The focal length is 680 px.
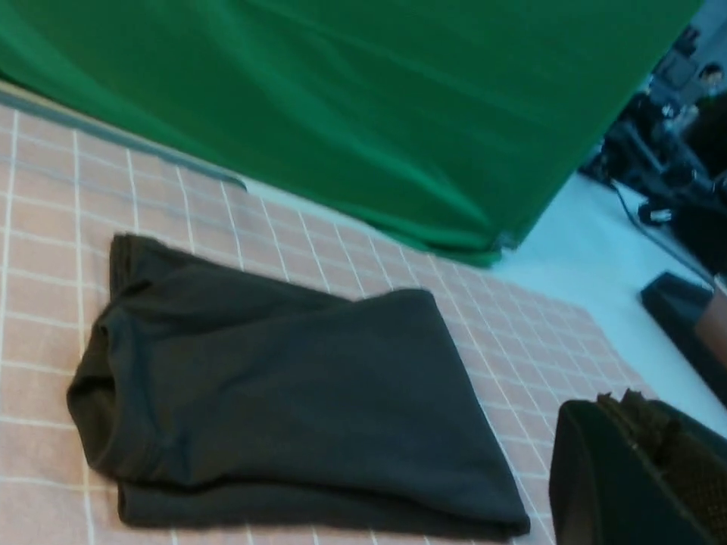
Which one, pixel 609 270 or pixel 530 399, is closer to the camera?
pixel 530 399

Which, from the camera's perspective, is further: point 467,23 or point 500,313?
point 500,313

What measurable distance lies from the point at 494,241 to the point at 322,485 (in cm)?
62.0

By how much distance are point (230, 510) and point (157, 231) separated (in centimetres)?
27.6

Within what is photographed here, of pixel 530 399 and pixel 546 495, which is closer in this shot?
pixel 546 495

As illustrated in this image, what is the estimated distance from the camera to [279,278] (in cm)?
64.7

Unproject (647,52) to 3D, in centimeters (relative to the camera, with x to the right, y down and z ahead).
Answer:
(35.4, -27.5, 86.8)

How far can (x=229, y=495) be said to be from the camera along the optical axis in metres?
0.402

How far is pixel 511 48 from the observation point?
780 millimetres

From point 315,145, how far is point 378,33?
135 mm

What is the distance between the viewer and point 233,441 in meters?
0.421

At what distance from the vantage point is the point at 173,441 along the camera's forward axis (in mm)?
396

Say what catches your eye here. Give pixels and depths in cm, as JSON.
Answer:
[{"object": "seated person", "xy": [722, 125], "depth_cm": 313.8}]

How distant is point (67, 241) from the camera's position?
0.517m

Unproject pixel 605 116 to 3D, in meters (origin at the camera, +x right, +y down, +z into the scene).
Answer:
(0.320, -0.207, 0.916)

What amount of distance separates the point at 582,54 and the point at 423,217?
0.891ft

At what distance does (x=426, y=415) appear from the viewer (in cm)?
55.0

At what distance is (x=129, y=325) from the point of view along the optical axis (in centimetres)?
44.2
